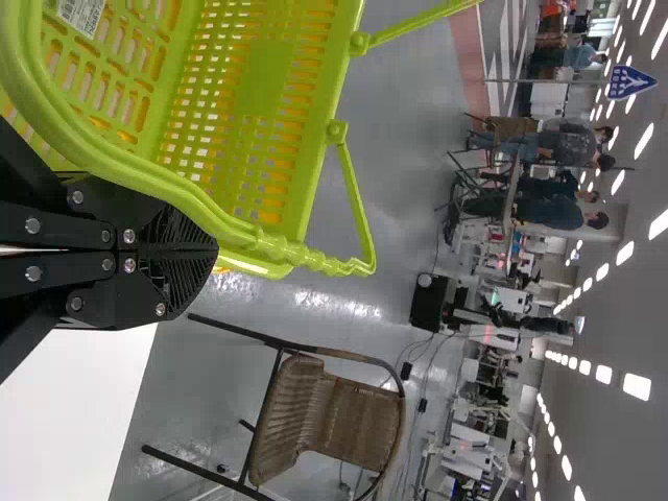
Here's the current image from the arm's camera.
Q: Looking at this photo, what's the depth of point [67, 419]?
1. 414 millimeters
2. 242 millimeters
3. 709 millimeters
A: 1
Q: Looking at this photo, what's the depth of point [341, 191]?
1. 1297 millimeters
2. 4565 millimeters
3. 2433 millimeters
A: 3
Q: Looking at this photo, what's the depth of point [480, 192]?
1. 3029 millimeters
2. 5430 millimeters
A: 2
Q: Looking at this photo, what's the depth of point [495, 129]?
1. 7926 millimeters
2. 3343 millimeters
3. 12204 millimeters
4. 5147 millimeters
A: 4
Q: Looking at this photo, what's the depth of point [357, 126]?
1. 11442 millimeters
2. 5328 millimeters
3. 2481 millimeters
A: 3
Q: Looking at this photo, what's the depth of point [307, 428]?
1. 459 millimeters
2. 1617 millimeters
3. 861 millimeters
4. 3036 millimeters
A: 2
